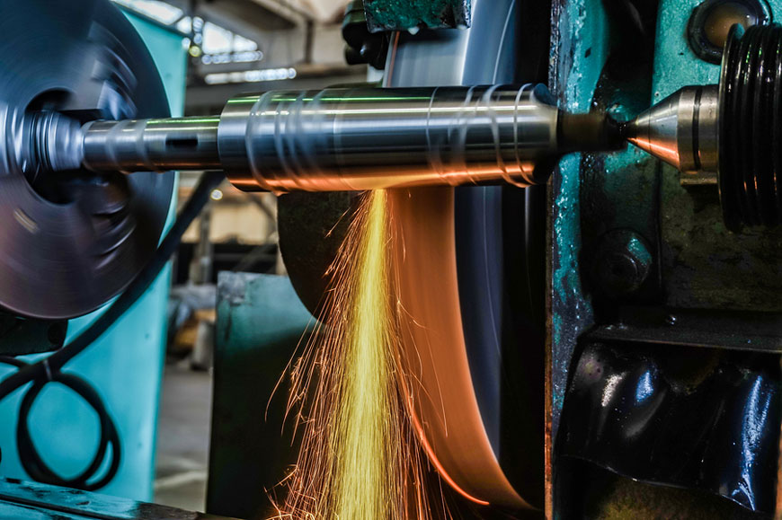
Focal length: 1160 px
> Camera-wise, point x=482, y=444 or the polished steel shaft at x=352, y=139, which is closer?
The polished steel shaft at x=352, y=139.
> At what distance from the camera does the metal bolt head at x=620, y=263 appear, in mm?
997 mm.
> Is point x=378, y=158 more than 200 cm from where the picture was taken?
Nope.
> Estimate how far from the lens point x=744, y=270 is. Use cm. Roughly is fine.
96 cm.
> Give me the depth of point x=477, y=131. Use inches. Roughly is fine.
37 in.
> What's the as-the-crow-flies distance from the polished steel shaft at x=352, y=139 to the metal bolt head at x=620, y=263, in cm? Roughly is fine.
25 cm.
